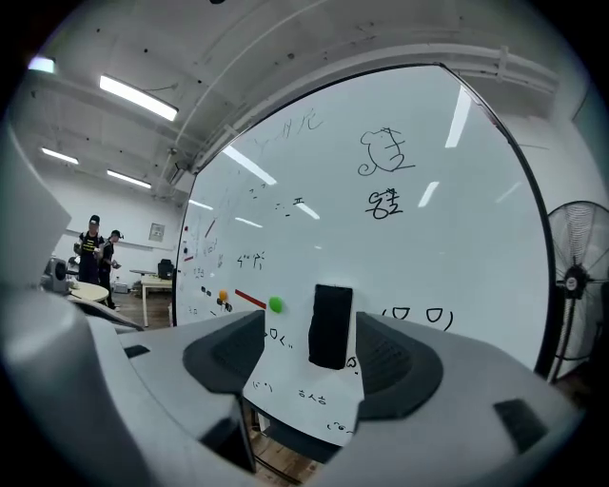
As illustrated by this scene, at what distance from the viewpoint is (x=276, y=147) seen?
33.9cm

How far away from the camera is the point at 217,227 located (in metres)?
0.410

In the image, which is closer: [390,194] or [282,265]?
[390,194]

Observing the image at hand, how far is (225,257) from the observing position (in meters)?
0.357

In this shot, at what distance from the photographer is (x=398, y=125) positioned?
190 mm

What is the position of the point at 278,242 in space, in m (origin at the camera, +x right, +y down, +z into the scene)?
(-0.055, 0.000, 0.270)

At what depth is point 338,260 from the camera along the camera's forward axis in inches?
8.14

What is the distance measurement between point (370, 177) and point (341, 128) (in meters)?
0.144

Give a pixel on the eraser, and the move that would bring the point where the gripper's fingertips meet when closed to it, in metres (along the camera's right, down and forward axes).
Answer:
[331,325], offset (0.038, 0.052, 0.058)

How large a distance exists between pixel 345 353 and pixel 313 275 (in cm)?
11.9

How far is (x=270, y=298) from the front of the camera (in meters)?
0.244

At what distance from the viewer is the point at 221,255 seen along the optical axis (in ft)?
1.212

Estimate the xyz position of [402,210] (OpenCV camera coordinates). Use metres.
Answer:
(0.130, -0.043, 0.174)

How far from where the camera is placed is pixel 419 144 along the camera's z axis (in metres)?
0.169

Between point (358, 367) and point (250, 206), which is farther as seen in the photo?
point (250, 206)

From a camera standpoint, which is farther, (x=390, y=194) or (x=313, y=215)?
(x=313, y=215)

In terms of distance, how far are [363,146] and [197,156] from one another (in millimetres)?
3295

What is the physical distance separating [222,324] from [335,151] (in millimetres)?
299
